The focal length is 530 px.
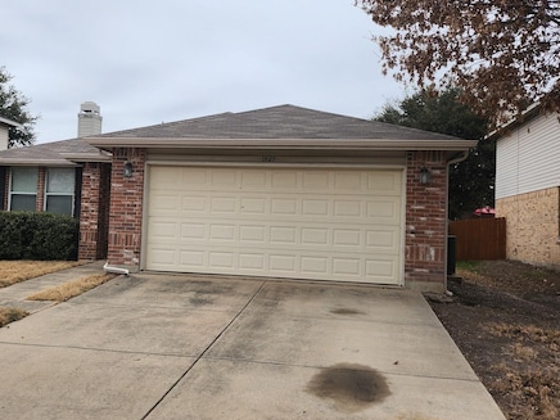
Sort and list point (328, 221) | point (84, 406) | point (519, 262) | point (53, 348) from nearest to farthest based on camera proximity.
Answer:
point (84, 406) < point (53, 348) < point (328, 221) < point (519, 262)

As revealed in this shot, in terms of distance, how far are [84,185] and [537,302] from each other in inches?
398

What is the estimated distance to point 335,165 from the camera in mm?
9989

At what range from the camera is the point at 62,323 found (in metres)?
6.58

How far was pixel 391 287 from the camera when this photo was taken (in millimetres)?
9800

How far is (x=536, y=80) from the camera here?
8414 mm

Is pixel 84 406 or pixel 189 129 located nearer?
pixel 84 406

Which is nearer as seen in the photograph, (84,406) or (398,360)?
(84,406)

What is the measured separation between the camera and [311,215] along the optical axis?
10.1 m

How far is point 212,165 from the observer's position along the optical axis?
10368 mm

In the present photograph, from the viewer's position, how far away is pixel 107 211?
1306 centimetres

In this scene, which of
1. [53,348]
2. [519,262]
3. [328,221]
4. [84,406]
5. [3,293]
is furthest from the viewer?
[519,262]

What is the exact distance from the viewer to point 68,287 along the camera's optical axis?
8.71 meters

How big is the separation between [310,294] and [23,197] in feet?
31.2

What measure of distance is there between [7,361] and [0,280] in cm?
459

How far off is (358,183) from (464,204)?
2155cm

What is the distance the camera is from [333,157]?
32.8 ft

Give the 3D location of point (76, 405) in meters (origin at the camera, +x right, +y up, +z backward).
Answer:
(-1.61, -1.54, -4.13)

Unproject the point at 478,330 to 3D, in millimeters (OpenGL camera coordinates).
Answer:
(2552, -1558, -7193)

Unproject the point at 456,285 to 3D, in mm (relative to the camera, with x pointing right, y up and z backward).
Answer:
(3667, -1576, -11541)

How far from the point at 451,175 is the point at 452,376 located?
25.1m

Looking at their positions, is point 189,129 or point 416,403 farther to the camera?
point 189,129

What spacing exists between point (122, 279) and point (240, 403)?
596 centimetres
